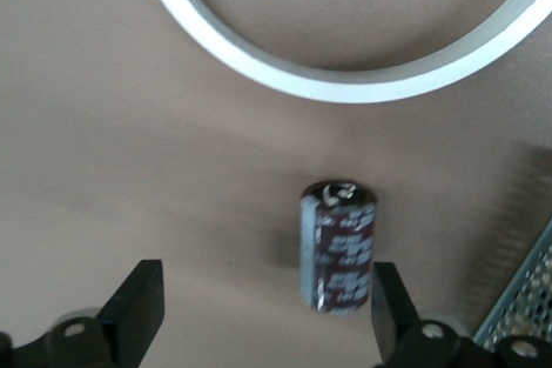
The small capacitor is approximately 1 inch in width.
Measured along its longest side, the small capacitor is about 2 inches.
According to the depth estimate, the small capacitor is 7 inches from the camera.
